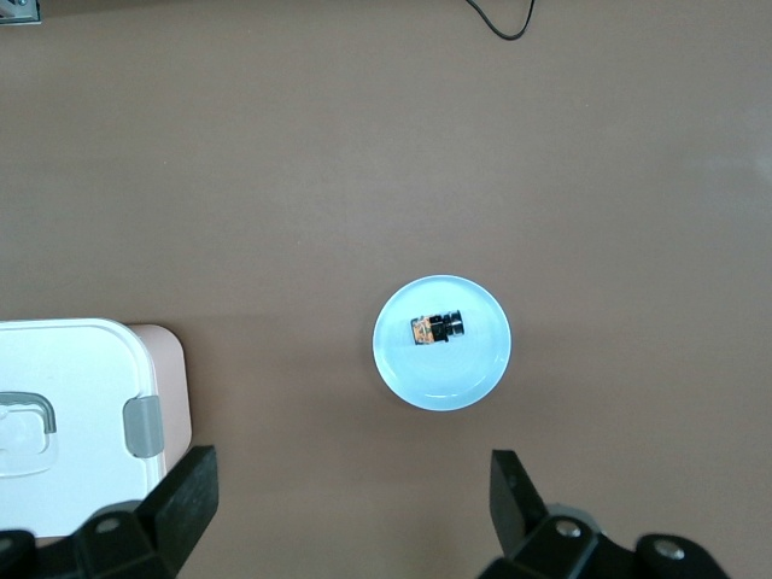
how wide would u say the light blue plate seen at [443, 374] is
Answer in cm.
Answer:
Best guess: 18 centimeters.
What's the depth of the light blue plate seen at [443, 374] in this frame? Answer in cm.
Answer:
It's 64 centimeters away.
